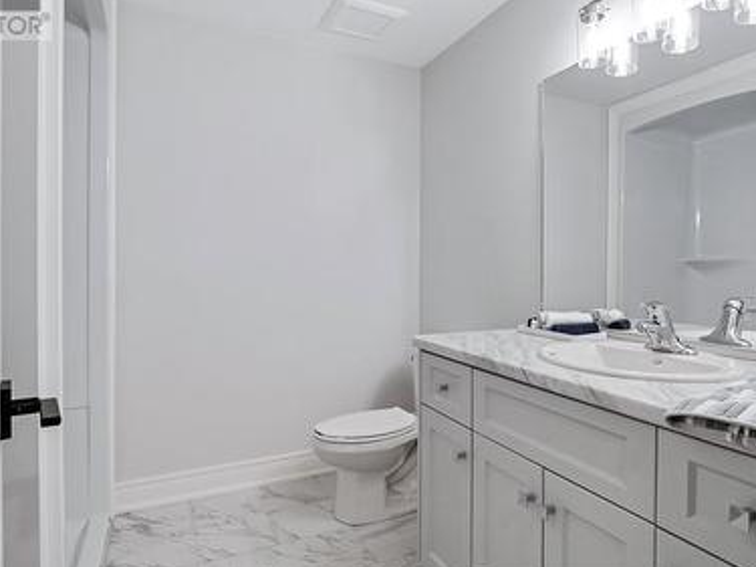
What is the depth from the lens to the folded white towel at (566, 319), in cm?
176.0
